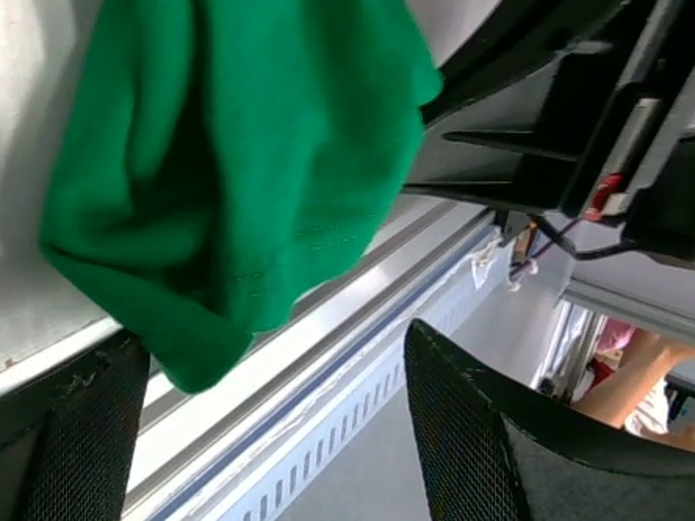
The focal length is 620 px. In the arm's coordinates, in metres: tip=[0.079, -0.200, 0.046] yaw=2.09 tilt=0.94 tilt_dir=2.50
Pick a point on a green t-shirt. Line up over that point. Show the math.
Green t-shirt: pixel (241, 141)
Where the gripper would land: (252, 312)
Offset right in the picture ≈ 0.008 m
Offset up in the picture ≈ 0.040 m
Picture right, in the arm's axes = (cos(yaw), sin(yaw)) = (cos(2.09), sin(2.09)) = (-0.496, 0.868)
Picture up, in the arm's axes = (-sin(yaw), cos(yaw)) = (-0.868, -0.496)
Move = offset right × picture right + offset up × picture up = 0.008 × (-0.496, 0.868) + 0.040 × (-0.868, -0.496) = (-0.039, -0.013) m
Goal = tip + move = (0.079, -0.200) + (-0.039, -0.013) = (0.040, -0.213) m
Length of the move = √((-0.039)² + (-0.013)²) = 0.041 m
Lined up before moving (within 0.02 m)? 0.041 ≥ 0.02, so no
